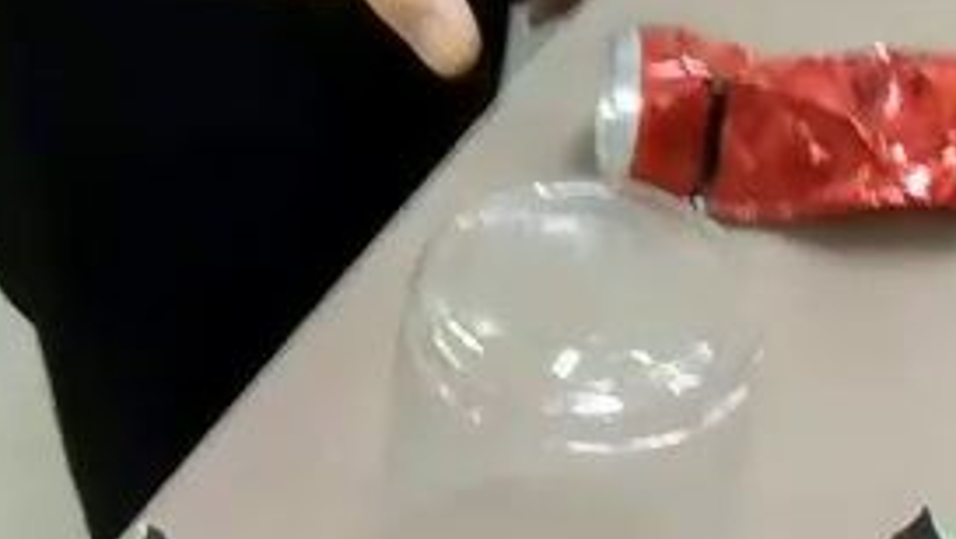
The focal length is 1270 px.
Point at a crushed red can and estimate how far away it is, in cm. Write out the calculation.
Position in the image: (870, 131)
Endpoints: (801, 217), (815, 57)
Apparent size = √((815 − 801)² + (217 − 57)²) = 161 px
Actual size ≈ 4.8 cm
Distance from the camera = focal length × actual size / apparent size = 1270 × 4.8 / 161 = 37.9 cm
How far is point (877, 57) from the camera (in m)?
0.375
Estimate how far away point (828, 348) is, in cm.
33.9
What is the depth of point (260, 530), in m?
0.288
